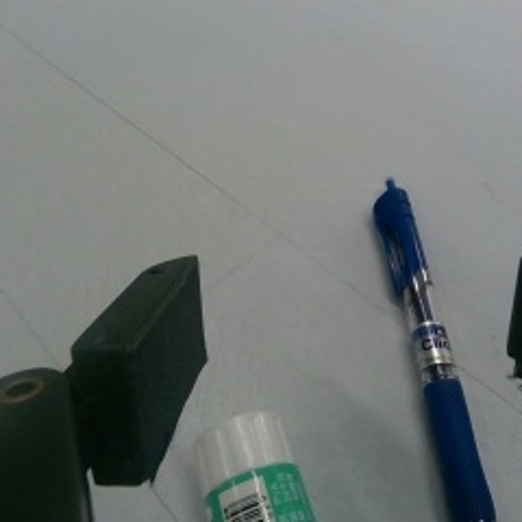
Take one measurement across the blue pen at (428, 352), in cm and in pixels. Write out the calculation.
Actual size: about 1.1 cm
Endpoints: (416, 356), (450, 347)
Size in pixels = sqrt((450 - 416)^2 + (356 - 347)^2) = 35 px
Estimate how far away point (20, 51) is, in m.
0.287
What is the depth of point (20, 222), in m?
0.196
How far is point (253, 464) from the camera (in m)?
0.115
